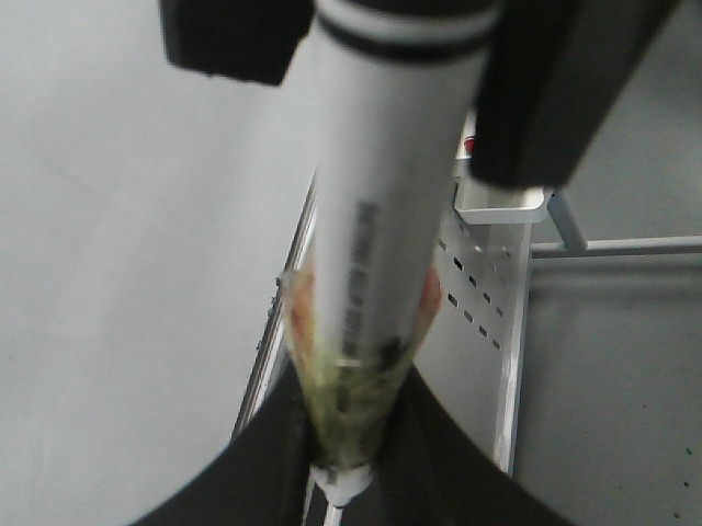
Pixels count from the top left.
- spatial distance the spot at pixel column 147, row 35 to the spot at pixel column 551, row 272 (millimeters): 1030
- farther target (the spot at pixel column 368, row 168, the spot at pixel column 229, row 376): spot at pixel column 229, row 376
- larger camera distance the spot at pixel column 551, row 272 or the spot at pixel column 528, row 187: spot at pixel column 551, row 272
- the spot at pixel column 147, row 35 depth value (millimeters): 246
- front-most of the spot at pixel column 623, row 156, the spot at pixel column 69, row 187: spot at pixel column 69, row 187
